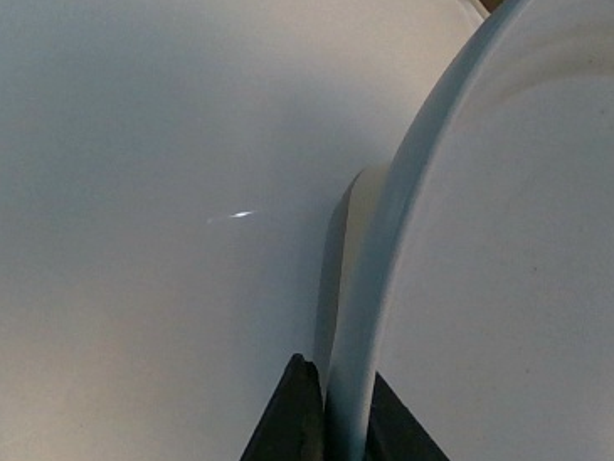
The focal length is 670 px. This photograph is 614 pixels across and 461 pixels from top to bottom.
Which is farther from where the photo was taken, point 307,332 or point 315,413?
point 307,332

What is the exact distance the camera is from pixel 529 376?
0.449 feet

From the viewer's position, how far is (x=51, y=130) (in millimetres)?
382

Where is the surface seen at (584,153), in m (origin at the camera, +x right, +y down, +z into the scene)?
(0.059, -0.016, 0.145)

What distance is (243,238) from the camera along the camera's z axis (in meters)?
0.45

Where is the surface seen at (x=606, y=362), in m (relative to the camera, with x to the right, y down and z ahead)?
(0.066, 0.029, 0.152)

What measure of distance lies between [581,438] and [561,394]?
0.01 m

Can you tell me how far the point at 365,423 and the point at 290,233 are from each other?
15.70 inches

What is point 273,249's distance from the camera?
0.47 m

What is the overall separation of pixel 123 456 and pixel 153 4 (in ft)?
0.94

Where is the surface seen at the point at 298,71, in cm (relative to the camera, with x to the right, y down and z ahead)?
(-0.7, -12.1, 51.2)

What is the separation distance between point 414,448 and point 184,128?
0.38 m

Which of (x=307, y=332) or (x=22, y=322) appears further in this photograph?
(x=307, y=332)

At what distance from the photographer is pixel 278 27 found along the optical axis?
0.51 m

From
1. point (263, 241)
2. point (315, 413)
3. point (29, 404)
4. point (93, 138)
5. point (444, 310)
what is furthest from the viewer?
point (263, 241)

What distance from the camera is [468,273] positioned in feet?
0.41

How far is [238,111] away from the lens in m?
0.47

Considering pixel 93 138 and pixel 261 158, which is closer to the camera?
pixel 93 138

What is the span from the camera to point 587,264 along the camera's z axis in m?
0.15

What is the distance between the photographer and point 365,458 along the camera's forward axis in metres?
0.08

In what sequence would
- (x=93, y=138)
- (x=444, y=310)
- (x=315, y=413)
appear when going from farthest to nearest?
(x=93, y=138), (x=444, y=310), (x=315, y=413)
